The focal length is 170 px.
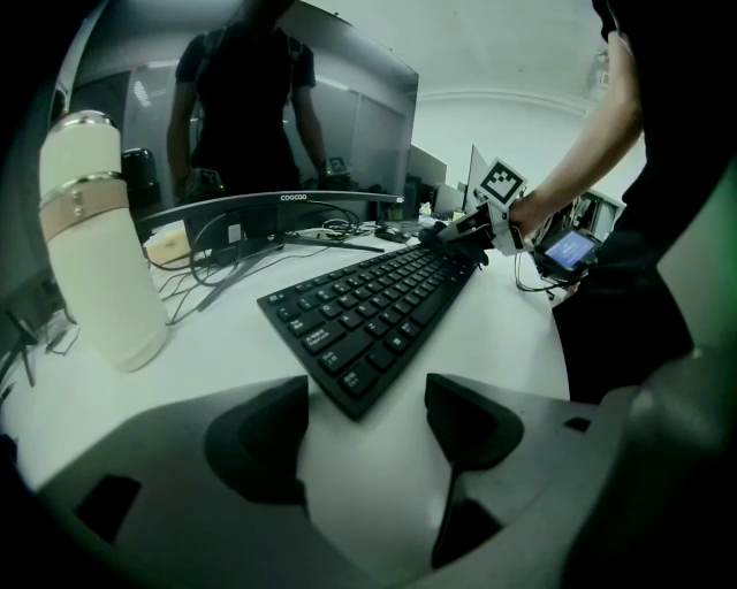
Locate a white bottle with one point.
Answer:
(98, 249)

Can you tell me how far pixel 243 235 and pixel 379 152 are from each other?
36.4 centimetres

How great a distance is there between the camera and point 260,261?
0.273 metres

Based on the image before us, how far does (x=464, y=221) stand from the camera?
0.277 metres

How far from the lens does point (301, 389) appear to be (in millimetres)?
68

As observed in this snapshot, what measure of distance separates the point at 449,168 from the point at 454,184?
0.297 metres

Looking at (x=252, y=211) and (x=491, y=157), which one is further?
(x=491, y=157)

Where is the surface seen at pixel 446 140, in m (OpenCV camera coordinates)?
(1.312, -2.606, 2.250)

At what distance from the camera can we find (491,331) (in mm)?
169

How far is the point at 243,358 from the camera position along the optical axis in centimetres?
11.7

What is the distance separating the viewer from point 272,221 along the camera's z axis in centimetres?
38.4

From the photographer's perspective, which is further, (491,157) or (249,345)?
(491,157)

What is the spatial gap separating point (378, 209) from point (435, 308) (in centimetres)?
56.3

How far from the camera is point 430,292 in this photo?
196 mm

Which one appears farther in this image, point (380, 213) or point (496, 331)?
point (380, 213)

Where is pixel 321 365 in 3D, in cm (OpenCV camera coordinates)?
(-2.9, 4.4, 9.8)

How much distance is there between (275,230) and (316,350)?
417 millimetres

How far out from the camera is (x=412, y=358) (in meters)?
0.129
